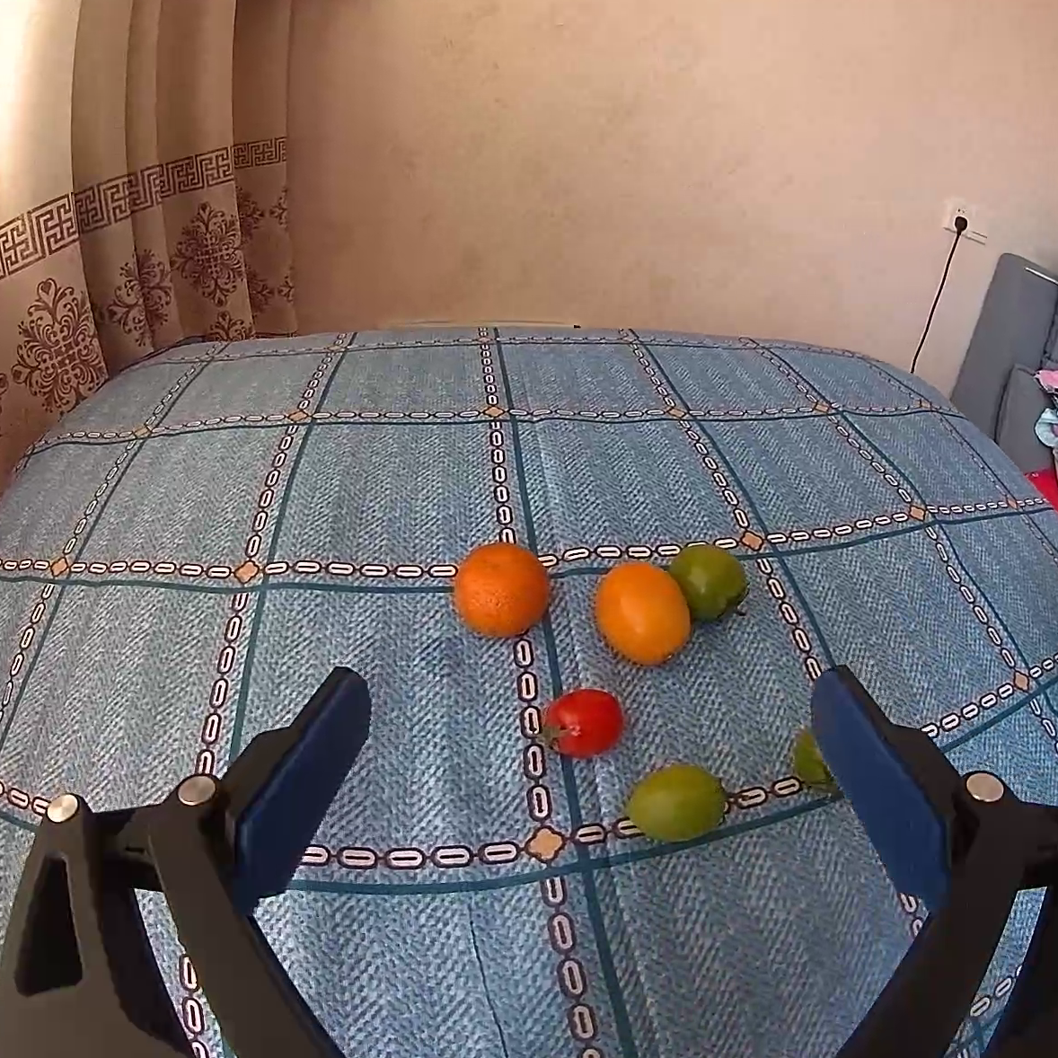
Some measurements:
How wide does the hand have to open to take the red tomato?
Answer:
I'd say 2.7 centimetres.
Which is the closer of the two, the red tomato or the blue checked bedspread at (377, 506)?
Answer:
the red tomato
